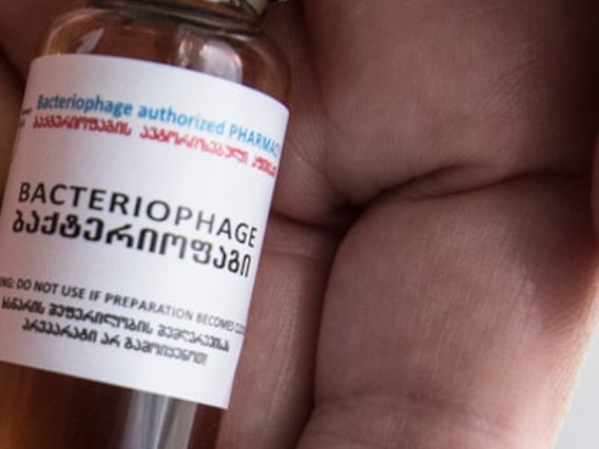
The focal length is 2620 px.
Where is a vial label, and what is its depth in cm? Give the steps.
Position in the image: (132, 224)
Edges: (100, 380), (163, 64)
Apparent size = √((163 - 100)² + (380 - 64)²) = 322 px
Actual size ≈ 2.6 cm
Distance from the camera = focal length · actual size / apparent size = 2620 · 2.6 / 322 = 21.2 cm
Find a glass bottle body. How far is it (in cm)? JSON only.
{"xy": [103, 417], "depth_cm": 21.2}
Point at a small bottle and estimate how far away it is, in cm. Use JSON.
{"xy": [136, 198], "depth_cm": 20.9}
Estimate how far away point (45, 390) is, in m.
0.213
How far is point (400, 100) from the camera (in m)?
0.220
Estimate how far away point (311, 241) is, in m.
0.227
